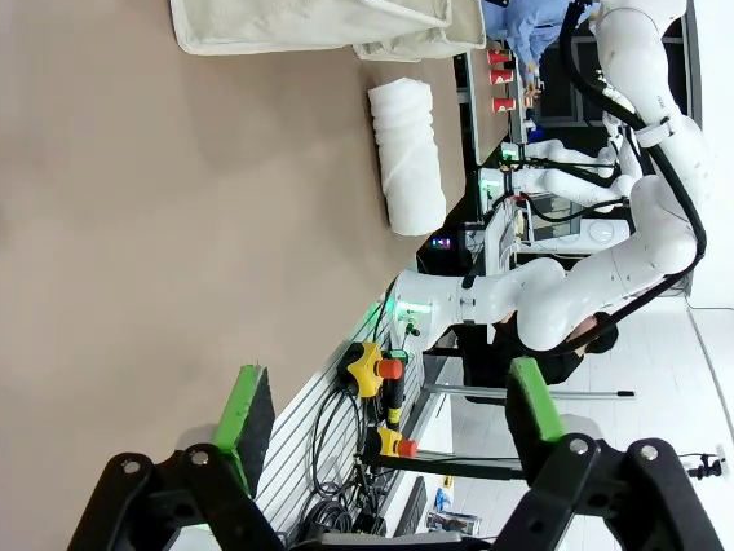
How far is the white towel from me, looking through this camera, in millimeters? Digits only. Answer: 596
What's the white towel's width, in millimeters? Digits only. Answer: 82
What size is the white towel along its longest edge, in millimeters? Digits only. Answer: 208
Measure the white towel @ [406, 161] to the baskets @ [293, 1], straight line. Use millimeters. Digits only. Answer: 350
